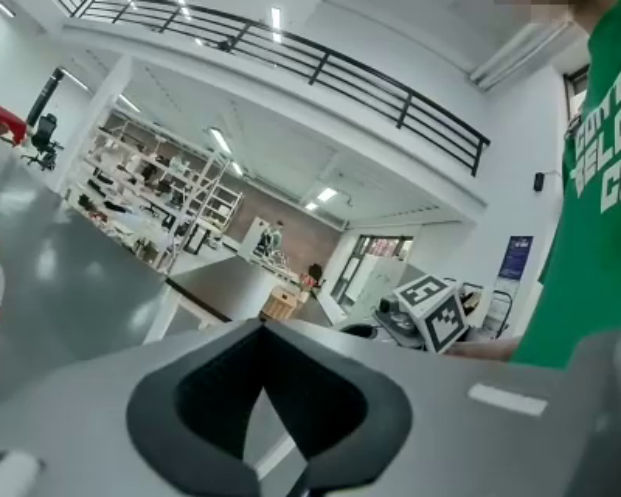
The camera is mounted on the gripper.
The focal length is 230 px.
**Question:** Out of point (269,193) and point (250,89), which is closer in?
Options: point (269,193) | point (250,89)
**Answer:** point (250,89)

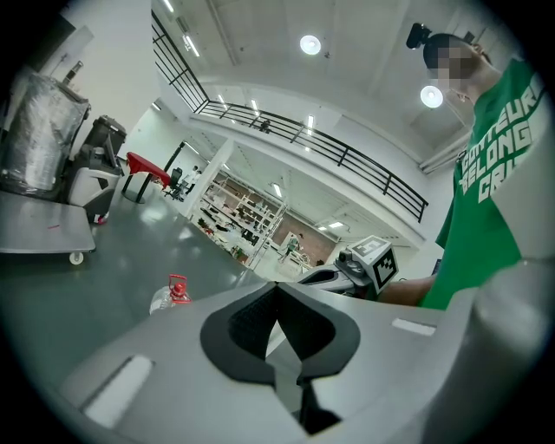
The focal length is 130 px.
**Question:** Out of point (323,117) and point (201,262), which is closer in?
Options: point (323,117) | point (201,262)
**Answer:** point (201,262)

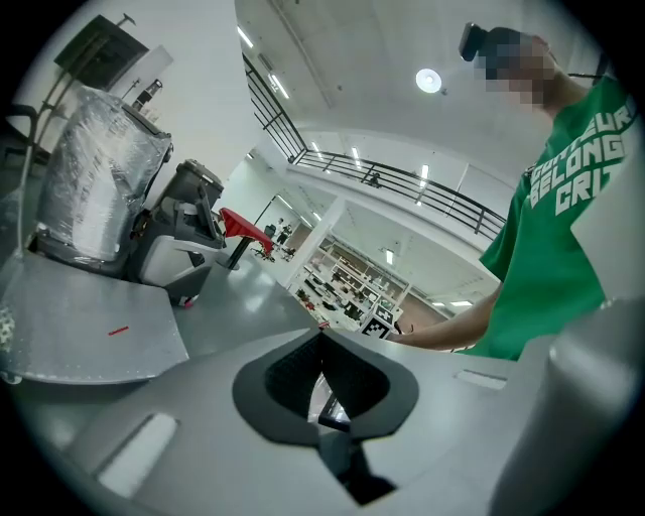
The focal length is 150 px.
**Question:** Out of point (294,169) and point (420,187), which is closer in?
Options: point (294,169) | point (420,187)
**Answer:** point (420,187)

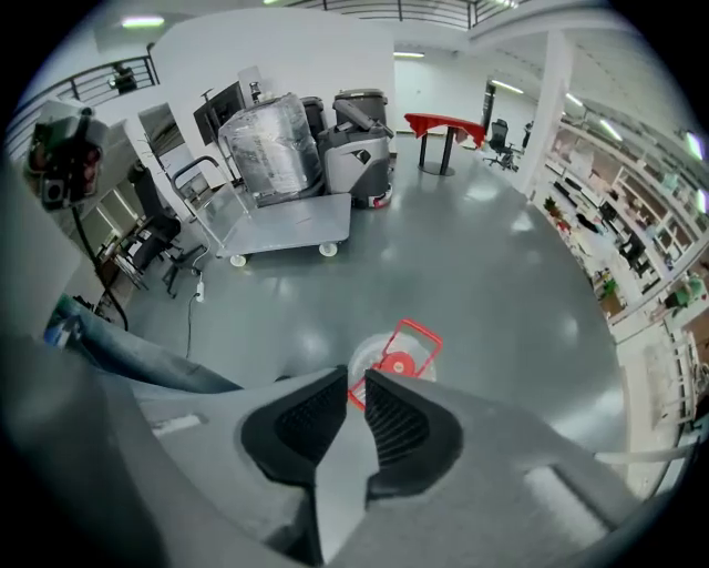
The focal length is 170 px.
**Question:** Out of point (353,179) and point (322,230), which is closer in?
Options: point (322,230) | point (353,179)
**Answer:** point (322,230)

